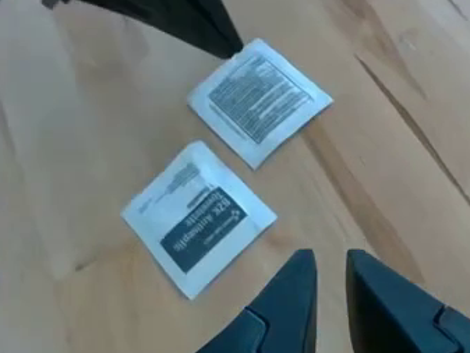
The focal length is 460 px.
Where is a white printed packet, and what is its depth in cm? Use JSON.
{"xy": [197, 215], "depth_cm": 20.4}
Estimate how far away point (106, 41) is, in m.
0.253
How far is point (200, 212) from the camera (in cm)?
20.4
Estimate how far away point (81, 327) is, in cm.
19.5
